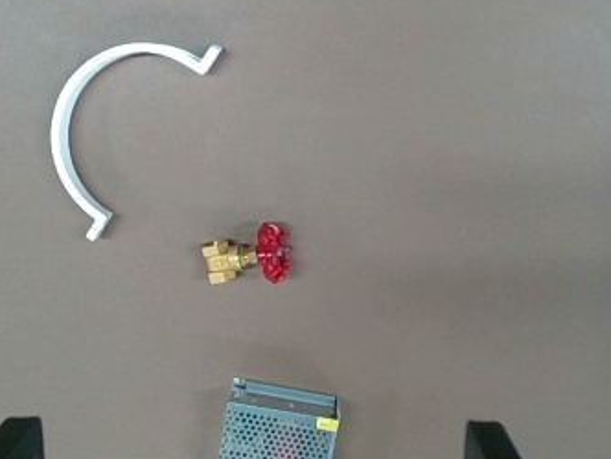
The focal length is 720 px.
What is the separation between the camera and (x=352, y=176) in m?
0.631

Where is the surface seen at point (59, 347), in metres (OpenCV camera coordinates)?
(-0.226, 0.108, 0.660)

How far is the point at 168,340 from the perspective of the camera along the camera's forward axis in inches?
25.93

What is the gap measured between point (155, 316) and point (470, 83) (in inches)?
13.75

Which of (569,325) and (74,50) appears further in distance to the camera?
(569,325)

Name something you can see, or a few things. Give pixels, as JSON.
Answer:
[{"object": "mesh box", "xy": [276, 452]}]

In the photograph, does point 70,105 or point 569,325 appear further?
point 569,325

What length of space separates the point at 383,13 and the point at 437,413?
366 millimetres

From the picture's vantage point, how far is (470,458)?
150mm

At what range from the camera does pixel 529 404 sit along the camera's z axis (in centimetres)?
67.3

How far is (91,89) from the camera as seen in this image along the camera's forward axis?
0.615 meters

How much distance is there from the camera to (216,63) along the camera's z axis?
612mm

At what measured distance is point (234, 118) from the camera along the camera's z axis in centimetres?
62.0

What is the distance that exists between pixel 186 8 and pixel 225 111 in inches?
3.70

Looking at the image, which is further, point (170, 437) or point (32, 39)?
point (170, 437)

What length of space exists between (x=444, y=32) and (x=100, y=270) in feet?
1.215

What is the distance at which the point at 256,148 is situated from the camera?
2.052ft

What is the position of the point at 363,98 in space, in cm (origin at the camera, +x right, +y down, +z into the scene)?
(5.0, -11.4, 61.8)
